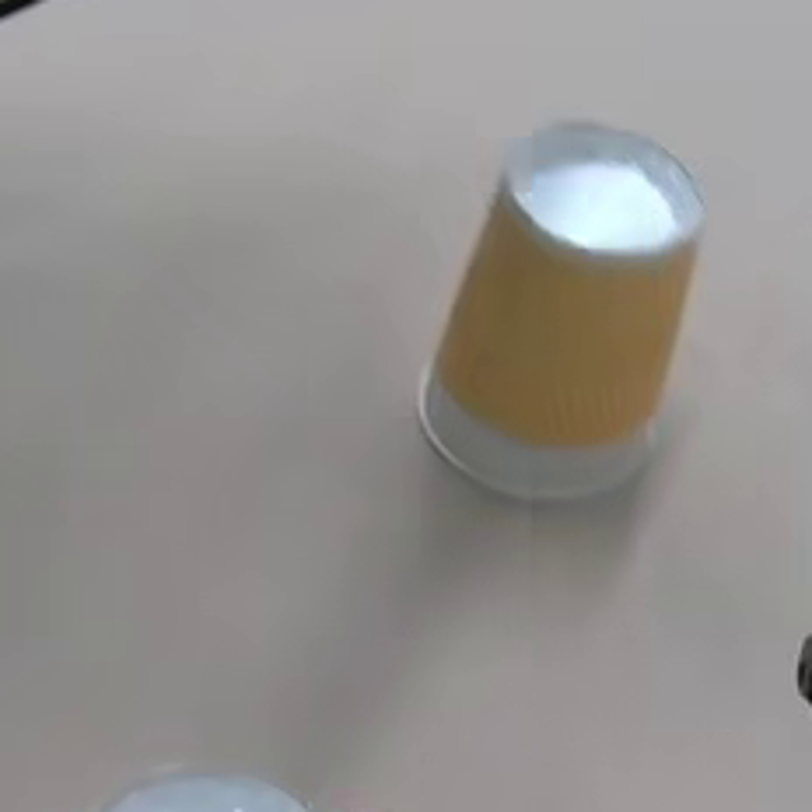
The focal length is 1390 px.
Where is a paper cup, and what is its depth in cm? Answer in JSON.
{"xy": [544, 383], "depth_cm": 36.8}
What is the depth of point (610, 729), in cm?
35.5
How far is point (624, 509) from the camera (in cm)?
40.0
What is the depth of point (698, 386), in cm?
43.2
